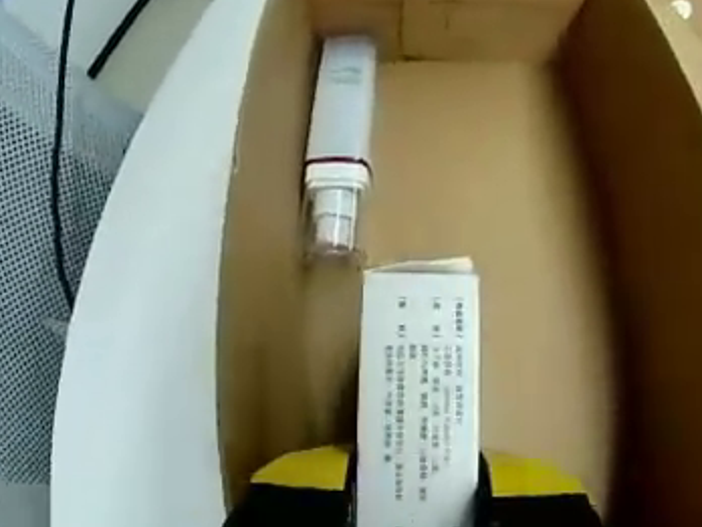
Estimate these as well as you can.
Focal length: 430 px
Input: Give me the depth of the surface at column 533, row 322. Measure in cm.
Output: Estimated at 17.4 centimetres.
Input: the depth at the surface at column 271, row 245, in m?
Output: About 0.147 metres.
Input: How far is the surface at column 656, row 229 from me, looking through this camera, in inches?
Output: Estimated at 5.5 inches.
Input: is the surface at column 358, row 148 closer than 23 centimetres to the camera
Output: yes
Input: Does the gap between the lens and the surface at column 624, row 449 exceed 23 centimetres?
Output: no
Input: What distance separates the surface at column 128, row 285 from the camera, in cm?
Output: Roughly 20.9 centimetres.
